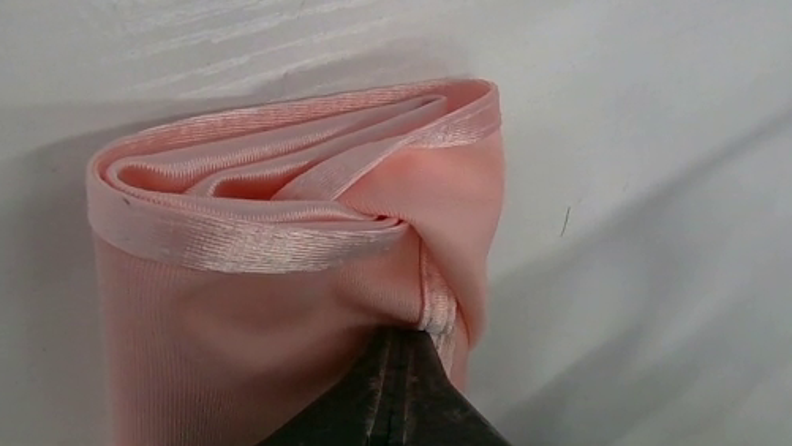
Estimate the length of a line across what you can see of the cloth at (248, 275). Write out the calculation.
Physical span ~ 8.3 cm
Edge pixels: (102, 293), (489, 246)
Span in the image = sqrt((489 - 102)**2 + (293 - 246)**2) = 390 px
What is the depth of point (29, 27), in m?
0.09
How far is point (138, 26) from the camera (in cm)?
10.0
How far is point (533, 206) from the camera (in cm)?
17.1
